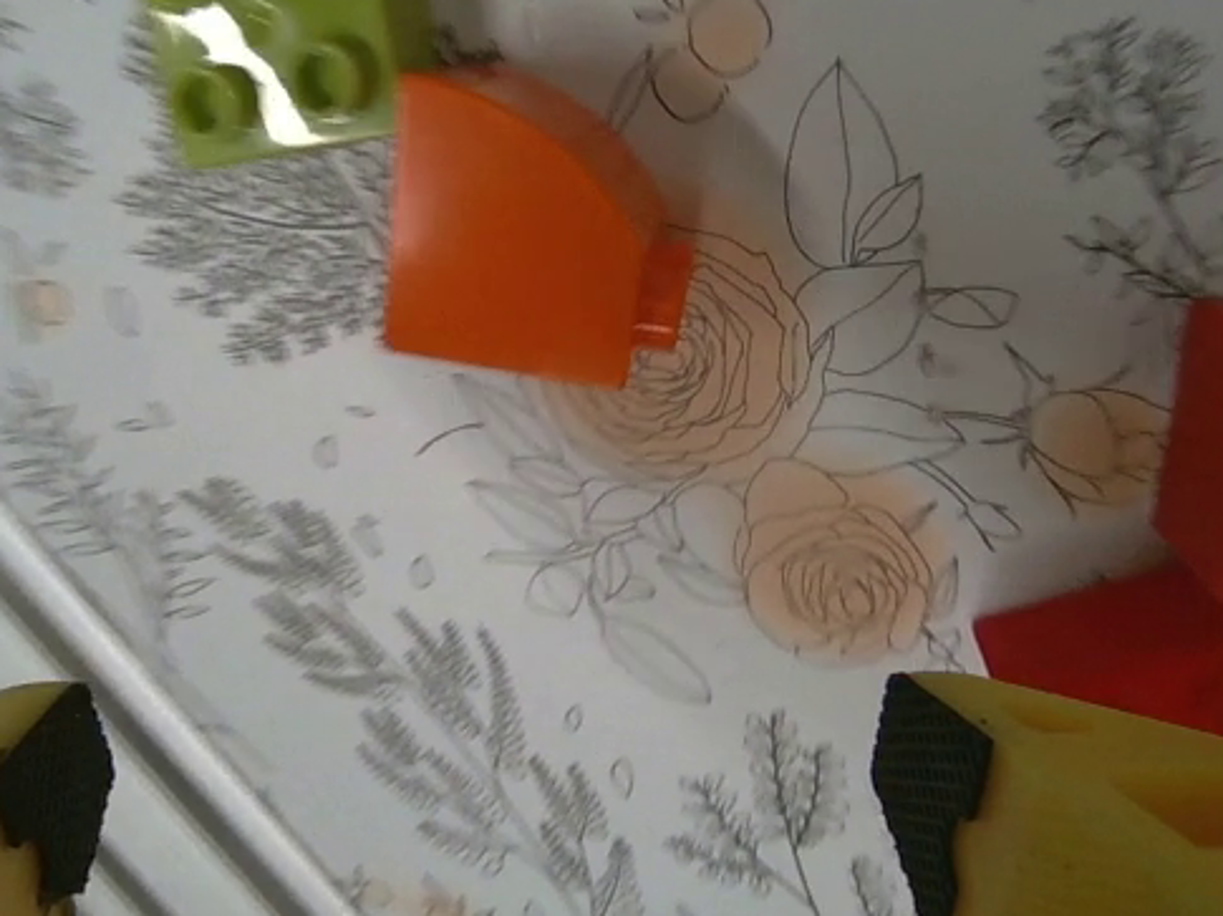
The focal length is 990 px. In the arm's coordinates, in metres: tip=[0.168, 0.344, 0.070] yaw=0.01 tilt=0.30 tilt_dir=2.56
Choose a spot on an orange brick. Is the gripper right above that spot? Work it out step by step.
Orange brick: pixel (518, 233)
Where the gripper would land: (585, 486)
Offset right in the image ≈ -0.004 m
Offset up in the image ≈ 0.043 m
Image right, in the arm's axes = (cos(yaw), sin(yaw)) = (cos(0.01), sin(0.01)) = (1.000, 0.010)
Image up, in the arm's axes = (-sin(yaw), cos(yaw)) = (-0.010, 1.000)
Move = offset right * image right + offset up * image up = -0.004 * (1.000, 0.010) + 0.043 * (-0.010, 1.000) = (-0.004, 0.043) m
Target = tip + move = (0.168, 0.344) + (-0.004, 0.043) = (0.164, 0.387) m
Distance to move = sqrt((-0.004)^2 + 0.043^2) = 0.043 m
Lined up (within 0.02 m)? 0.043 >= 0.02, so no
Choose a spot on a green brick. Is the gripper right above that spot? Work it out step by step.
Green brick: pixel (278, 6)
Where the gripper would land: (585, 486)
Offset right in the image ≈ -0.034 m
Offset up in the image ≈ 0.068 m
Image right, in the arm's axes = (cos(yaw), sin(yaw)) = (cos(0.01), sin(0.01)) = (1.000, 0.010)
Image up, in the arm's axes = (-sin(yaw), cos(yaw)) = (-0.010, 1.000)
Move = offset right * image right + offset up * image up = -0.034 * (1.000, 0.010) + 0.068 * (-0.010, 1.000) = (-0.035, 0.068) m
Target = tip + move = (0.168, 0.344) + (-0.035, 0.068) = (0.133, 0.412) m
Distance to move = sqrt((-0.035)^2 + 0.068^2) = 0.076 m
Lined up (within 0.02 m)? 0.076 >= 0.02, so no
